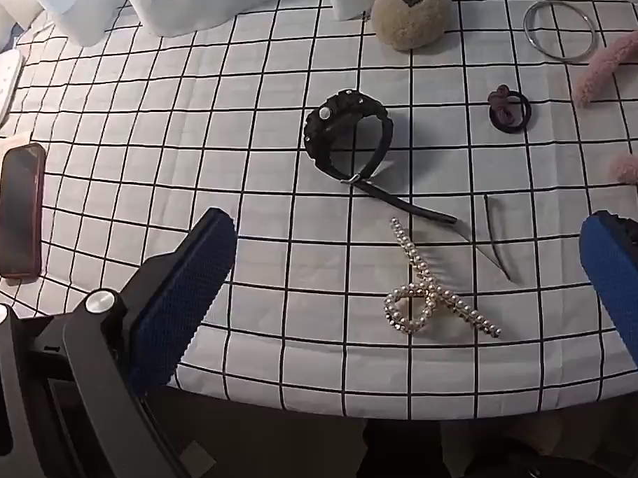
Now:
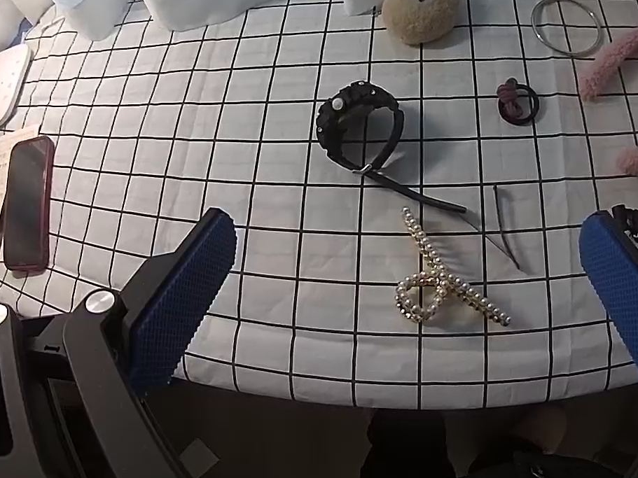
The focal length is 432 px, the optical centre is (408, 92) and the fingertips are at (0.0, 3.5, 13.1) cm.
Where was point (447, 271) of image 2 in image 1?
[437, 283]
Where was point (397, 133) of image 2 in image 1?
[386, 142]
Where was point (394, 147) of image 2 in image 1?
[383, 156]
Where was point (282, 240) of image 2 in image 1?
[271, 250]
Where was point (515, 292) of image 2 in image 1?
[505, 303]
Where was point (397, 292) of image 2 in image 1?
[386, 304]
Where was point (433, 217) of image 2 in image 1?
[422, 227]
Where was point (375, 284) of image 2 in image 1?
[364, 295]
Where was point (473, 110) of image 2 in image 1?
[463, 117]
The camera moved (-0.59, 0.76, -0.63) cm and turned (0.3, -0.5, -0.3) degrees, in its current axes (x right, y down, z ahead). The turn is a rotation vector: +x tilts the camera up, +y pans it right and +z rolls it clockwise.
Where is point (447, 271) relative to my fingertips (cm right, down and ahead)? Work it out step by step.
Match in image 1: (437, 283)
Lens distortion: too large to triangulate
Depth by eye ≈ 26.7 cm
Right of the camera ≈ 2.6 cm
Down from the camera ≈ 11.8 cm
From the fingertips = (right, down, depth) - fingertips = (2.6, 11.8, 26.7) - (0.0, 3.5, 13.1) = (2.6, 8.3, 13.6) cm
Between the fingers? no
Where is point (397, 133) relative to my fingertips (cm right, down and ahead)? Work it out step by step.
Match in image 1: (386, 142)
Lens distortion: small
With the camera's turn undone = (386, 142) rotated by (-0.3, 0.5, 0.3) degrees = (389, 144)
Shift in y = 144 - 133 = 11 px
Pixels from centre = 144 - 92 = 52 px
Depth = (focal length × move down - pixels from centre × move ahead) / shift = (432 × 0.76 - 52 × (-0.63)) / 11 = (328.32 - (-32.76)) / 11 = 361.08 / 11 = 32.8 cm
Right of the camera = (x - centre x) × depth / focal length = (397 - 408) × 32.8 / 432 = -0.8 cm
Down from the camera = (y - centre y) × depth / focal length = (133 - 92) × 32.8 / 432 = 3.1 cm
From the fingertips = (right, down, depth) - fingertips = (-0.8, 3.1, 32.8) - (0.0, 3.5, 13.1) = (-0.8, -0.4, 19.7) cm
Between the fingers? no
